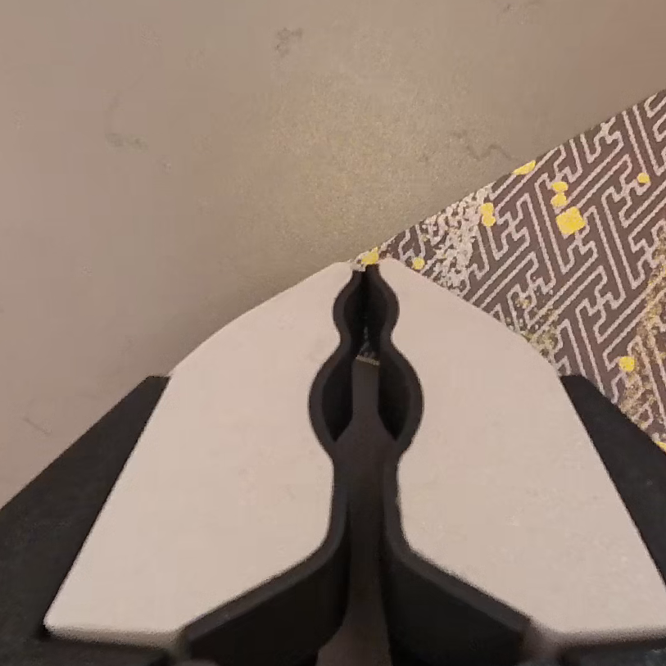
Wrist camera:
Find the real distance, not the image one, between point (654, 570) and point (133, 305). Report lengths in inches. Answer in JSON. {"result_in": 4.8}
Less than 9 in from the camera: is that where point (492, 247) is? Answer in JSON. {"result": true}
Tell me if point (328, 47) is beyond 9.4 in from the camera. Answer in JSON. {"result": false}
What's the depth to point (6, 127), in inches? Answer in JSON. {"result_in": 6.5}
